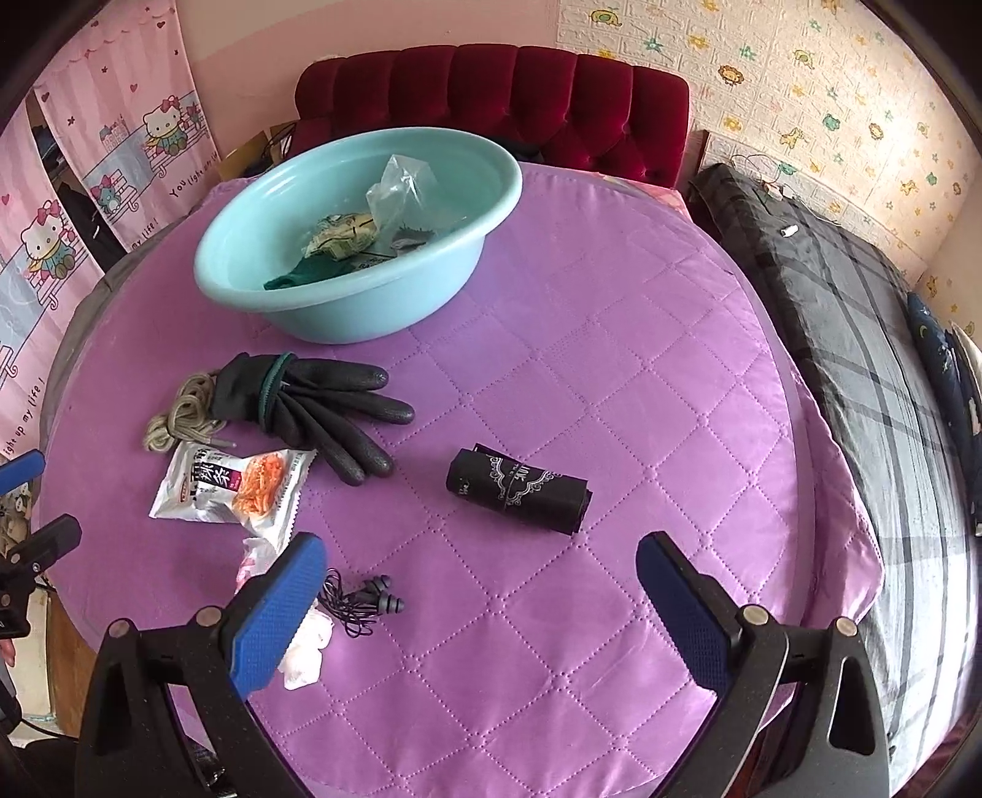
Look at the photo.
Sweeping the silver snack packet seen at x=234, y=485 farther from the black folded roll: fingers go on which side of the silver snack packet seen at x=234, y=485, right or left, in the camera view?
right
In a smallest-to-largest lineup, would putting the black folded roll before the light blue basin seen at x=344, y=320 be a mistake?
no
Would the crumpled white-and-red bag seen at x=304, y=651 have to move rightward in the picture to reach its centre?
yes
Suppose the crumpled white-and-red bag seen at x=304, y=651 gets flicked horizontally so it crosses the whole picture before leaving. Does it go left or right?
right
